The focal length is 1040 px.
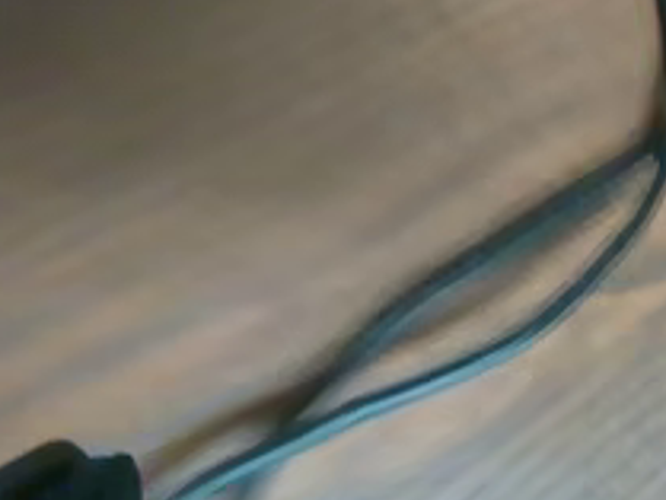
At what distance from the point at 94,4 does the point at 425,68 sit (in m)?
0.074

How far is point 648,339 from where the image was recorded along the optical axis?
0.821 feet

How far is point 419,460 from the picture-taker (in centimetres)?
23.8

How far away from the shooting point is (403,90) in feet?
0.817

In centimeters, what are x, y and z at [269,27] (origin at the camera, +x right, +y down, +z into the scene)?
(-1.4, -5.2, 24.6)

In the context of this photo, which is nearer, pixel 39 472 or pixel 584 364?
pixel 39 472

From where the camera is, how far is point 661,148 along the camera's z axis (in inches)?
10.13

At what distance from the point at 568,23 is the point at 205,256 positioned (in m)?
0.106

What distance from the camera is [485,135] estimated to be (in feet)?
0.822

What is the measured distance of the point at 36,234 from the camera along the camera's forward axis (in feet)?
0.765

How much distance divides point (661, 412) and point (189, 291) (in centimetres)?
11.4

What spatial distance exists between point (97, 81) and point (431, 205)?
78 mm

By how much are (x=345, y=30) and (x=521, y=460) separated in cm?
10.9

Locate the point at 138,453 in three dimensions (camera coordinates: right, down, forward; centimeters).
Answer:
(-3.7, 4.1, 23.0)

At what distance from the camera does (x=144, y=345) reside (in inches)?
9.18

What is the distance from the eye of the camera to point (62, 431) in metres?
0.229

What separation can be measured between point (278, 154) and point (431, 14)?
0.168 feet

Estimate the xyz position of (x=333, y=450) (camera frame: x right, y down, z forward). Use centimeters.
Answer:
(0.1, 4.3, 23.6)

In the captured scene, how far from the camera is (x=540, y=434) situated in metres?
0.243

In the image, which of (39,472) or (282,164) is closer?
(39,472)
